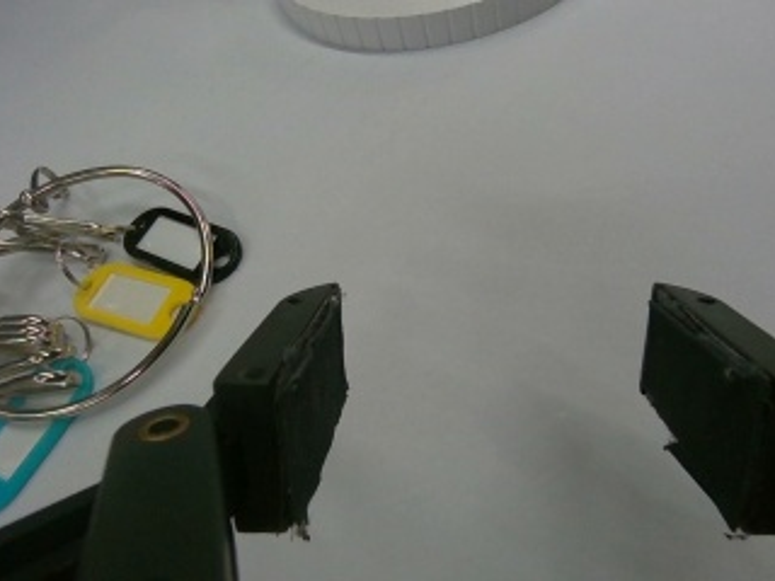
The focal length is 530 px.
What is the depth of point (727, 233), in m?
0.157
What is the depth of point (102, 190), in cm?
21.2
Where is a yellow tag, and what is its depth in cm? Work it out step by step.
Pixel: (127, 298)
Edges: (123, 329), (142, 269)
Apparent span = √((142 - 123)² + (329 - 269)²) = 63 px
Physical span ≈ 2.2 cm
Distance = focal length · physical span / apparent span = 530 · 2.2 / 63 = 18.5 cm
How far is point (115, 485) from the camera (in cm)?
5.6
